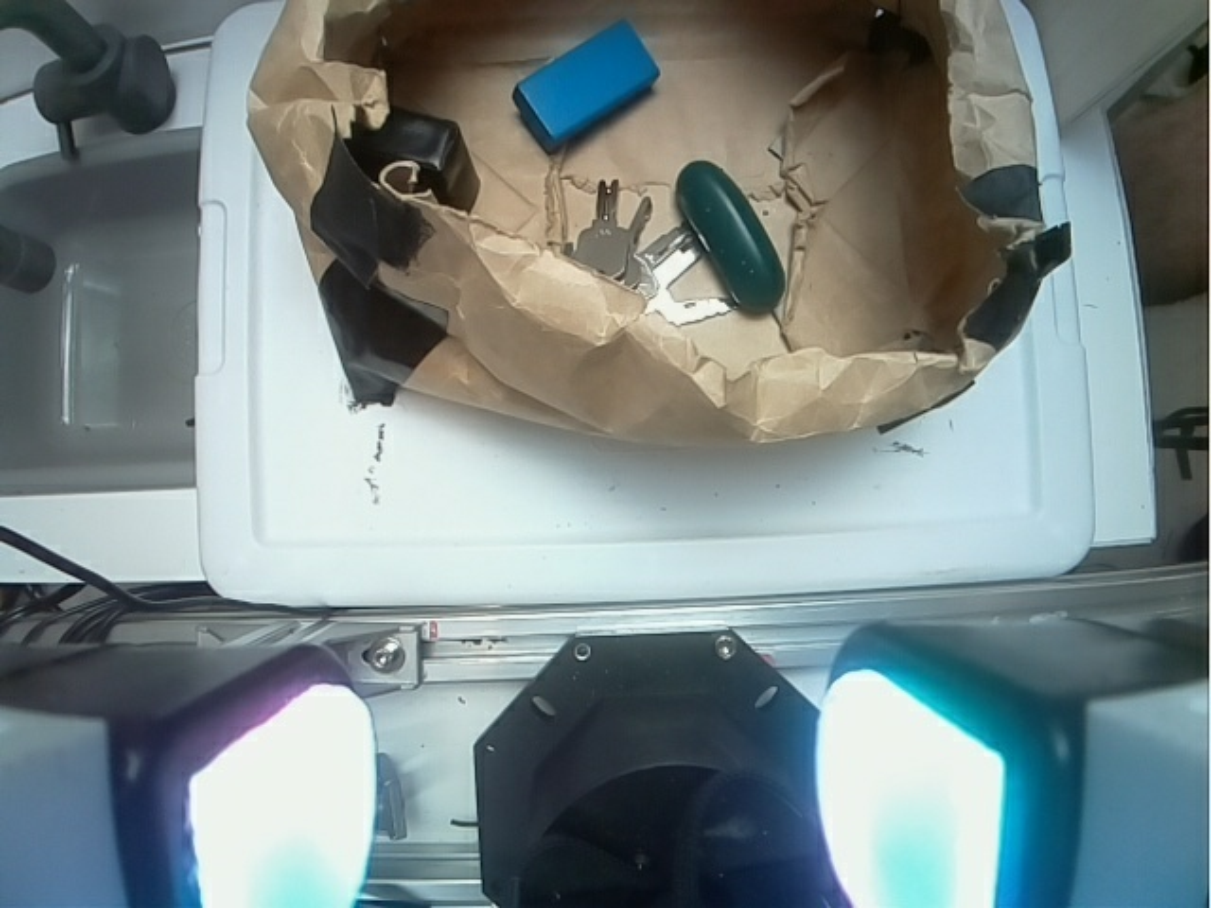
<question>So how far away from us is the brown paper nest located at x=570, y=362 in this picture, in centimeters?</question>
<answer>18.1cm from the camera.</answer>
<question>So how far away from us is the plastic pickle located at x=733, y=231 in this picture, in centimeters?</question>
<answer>26.5cm from the camera.</answer>
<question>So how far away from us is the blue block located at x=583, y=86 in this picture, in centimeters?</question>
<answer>27.0cm from the camera.</answer>
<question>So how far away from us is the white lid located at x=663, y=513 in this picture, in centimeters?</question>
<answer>28.0cm from the camera.</answer>
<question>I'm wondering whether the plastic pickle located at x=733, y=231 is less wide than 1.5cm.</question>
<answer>No</answer>
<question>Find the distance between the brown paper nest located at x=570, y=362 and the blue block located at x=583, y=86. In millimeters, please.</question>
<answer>Straight line: 164mm.</answer>
